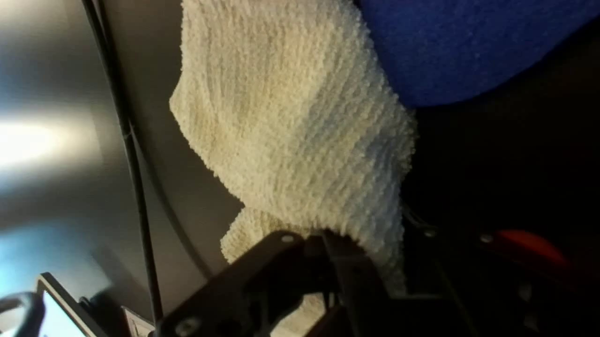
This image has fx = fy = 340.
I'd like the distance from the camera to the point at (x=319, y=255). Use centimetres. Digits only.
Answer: 11.9
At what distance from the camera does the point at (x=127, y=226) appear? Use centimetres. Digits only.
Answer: 37.2
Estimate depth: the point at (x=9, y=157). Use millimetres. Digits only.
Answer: 575
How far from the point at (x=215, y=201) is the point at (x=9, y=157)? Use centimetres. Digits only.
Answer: 52.5
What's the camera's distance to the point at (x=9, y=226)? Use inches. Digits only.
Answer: 28.1
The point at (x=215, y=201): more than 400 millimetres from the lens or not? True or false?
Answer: False
